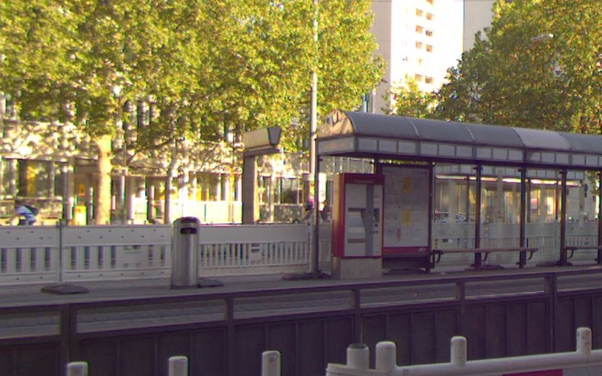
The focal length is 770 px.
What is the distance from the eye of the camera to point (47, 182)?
43.8m

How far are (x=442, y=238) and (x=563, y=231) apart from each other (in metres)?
3.76

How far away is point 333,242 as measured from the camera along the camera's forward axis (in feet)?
49.0

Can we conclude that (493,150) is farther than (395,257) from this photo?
No

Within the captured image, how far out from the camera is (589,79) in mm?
44595

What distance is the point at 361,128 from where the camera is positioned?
13840 mm

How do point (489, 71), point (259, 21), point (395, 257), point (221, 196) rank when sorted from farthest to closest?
point (221, 196)
point (489, 71)
point (259, 21)
point (395, 257)

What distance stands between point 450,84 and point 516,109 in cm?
557

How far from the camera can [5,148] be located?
4220 centimetres

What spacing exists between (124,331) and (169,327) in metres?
0.48

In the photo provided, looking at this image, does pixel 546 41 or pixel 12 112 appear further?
pixel 546 41

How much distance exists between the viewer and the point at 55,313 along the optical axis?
11081 millimetres

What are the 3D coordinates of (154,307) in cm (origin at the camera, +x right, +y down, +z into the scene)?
(-197, 161, 1145)

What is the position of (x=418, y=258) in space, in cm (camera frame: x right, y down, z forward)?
(249, 144, 1621)

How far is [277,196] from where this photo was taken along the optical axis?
186 ft

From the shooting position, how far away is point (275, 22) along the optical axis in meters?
34.1

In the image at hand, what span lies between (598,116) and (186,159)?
25538 mm

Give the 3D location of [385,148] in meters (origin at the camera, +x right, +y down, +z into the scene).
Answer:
(1.67, -0.76, 15.26)

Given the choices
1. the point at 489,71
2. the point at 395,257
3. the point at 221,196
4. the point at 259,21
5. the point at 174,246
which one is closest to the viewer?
the point at 174,246

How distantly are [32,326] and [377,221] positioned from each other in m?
6.90

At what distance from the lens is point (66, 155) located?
1745 inches

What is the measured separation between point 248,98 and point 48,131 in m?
14.2

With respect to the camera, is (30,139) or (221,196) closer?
(30,139)
